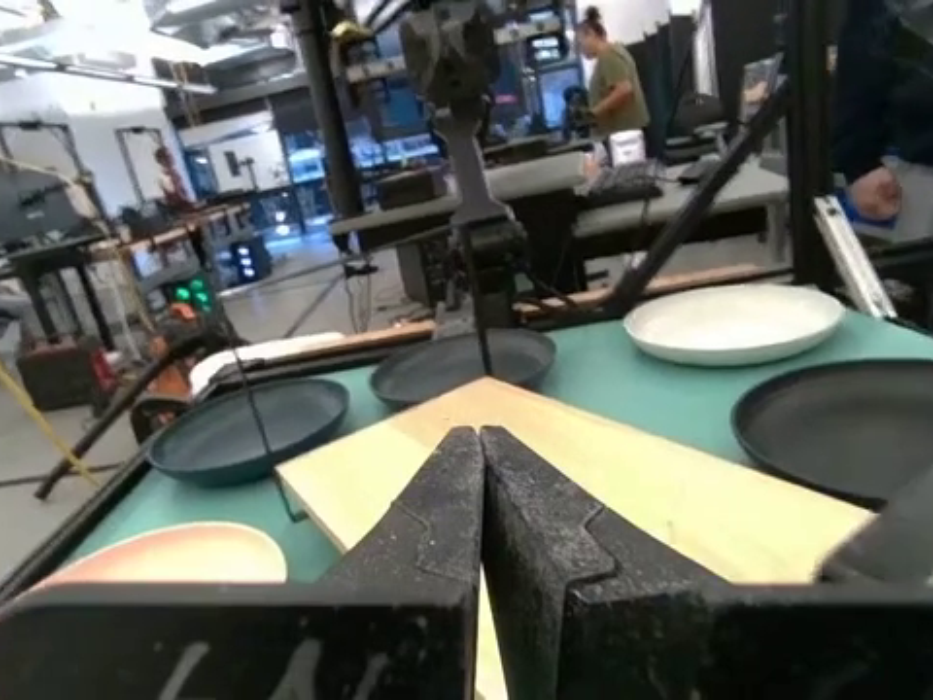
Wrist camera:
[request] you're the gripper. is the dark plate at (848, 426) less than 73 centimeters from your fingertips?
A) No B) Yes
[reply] B
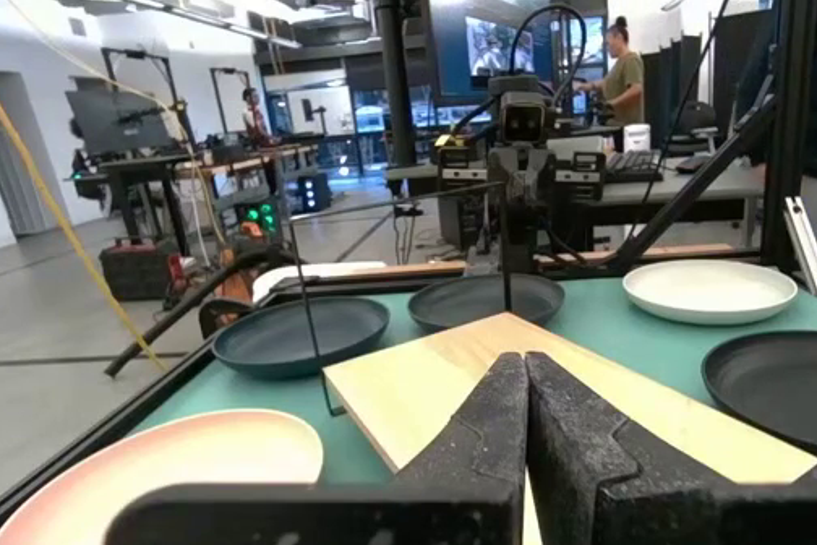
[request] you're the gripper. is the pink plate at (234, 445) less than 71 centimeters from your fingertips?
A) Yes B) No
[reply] A
